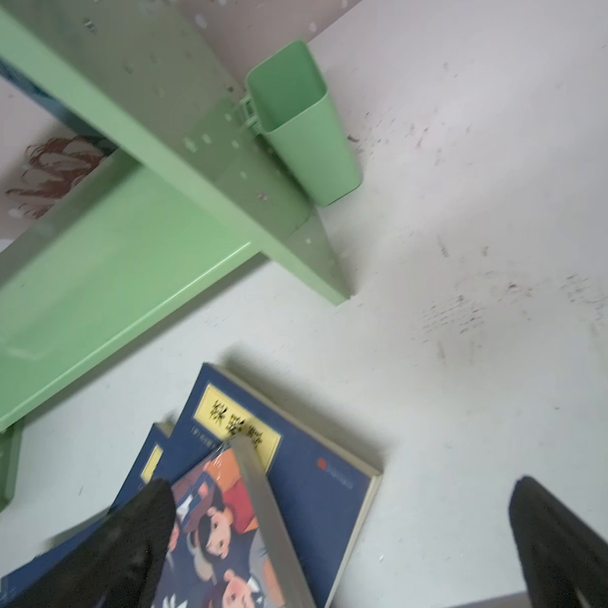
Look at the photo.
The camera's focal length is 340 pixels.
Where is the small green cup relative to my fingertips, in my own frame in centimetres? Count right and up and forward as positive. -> -4.8, +9.6, +31.2
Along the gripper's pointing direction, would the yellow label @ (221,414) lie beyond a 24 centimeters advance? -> No
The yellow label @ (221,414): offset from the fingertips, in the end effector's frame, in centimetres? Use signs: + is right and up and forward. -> -10.3, -13.0, +16.2
